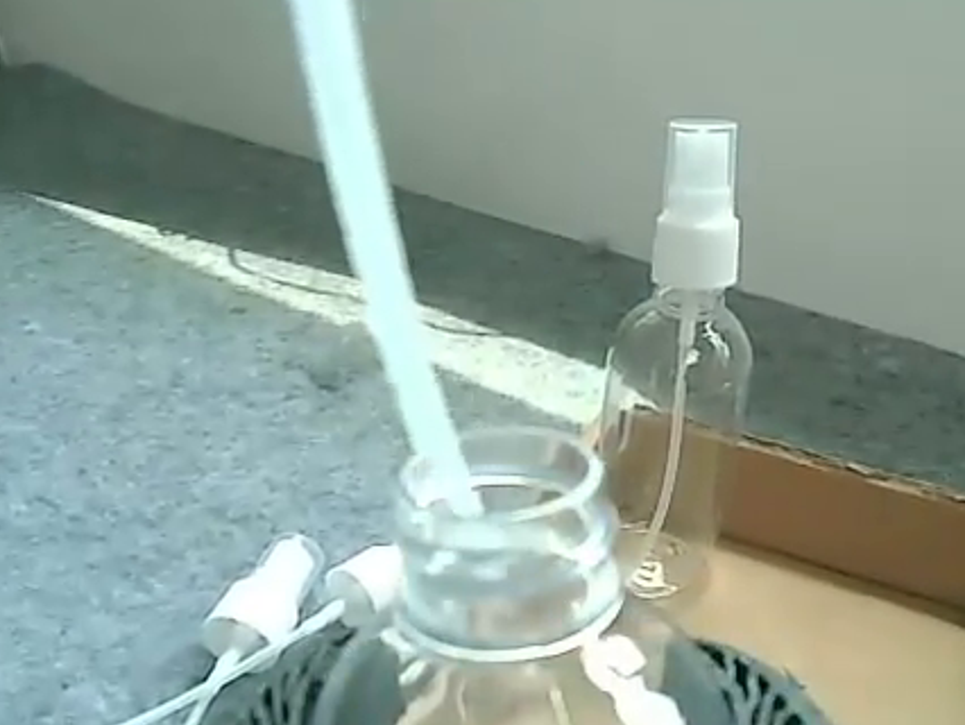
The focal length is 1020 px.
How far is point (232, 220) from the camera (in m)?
0.528
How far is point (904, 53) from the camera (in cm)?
41.5
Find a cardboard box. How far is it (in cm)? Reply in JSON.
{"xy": [929, 612], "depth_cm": 32.7}
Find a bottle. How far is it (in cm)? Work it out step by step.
Pixel: (676, 370)
Edge pixels: (613, 349), (750, 370)
Span in the image = √((750 - 613)² + (370 - 349)²) = 139 px
Actual span ≈ 3.9 cm
Distance = focal length × actual span / span in the image = 1020 × 3.9 / 139 = 28.6 cm
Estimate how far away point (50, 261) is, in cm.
48.0
